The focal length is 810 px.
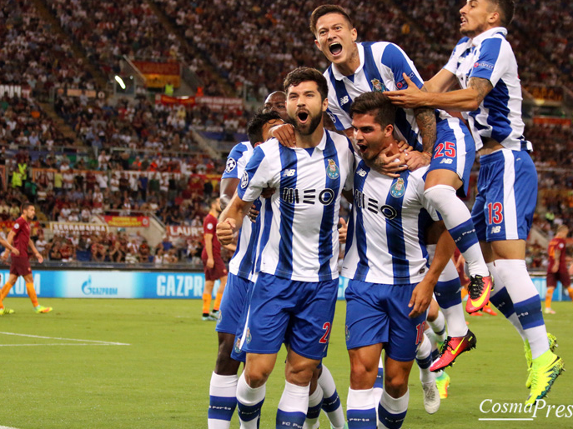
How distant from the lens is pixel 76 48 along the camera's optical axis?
111ft

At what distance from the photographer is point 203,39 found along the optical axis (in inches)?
1479

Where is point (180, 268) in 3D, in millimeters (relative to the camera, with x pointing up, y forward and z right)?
(-1638, 24465, -3201)

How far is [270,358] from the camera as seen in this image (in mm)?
4989

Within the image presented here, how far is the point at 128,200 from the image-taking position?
26426 millimetres

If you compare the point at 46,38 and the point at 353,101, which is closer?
the point at 353,101

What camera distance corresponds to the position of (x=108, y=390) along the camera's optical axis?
25.5 feet

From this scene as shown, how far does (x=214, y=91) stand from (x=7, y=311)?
65.9 ft

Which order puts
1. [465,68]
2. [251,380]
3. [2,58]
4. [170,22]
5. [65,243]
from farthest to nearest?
[170,22] → [2,58] → [65,243] → [465,68] → [251,380]

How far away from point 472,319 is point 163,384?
12167mm

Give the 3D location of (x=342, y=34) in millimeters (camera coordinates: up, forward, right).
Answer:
(1212, 5462, 376)

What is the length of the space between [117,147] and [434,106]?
79.4ft

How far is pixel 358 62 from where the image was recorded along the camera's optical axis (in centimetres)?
557

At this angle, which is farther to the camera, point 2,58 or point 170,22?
point 170,22

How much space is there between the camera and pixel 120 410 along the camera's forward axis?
6.77 meters

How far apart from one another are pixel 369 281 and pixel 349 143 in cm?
93

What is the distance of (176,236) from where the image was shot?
25412 mm

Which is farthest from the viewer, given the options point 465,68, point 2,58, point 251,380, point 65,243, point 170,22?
point 170,22

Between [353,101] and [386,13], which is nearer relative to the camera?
[353,101]

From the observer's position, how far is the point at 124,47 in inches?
1369

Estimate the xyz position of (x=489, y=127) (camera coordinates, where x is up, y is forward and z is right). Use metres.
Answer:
(0.64, 5.96, 1.48)

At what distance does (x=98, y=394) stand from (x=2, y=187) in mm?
18291

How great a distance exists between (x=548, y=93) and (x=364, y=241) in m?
38.8
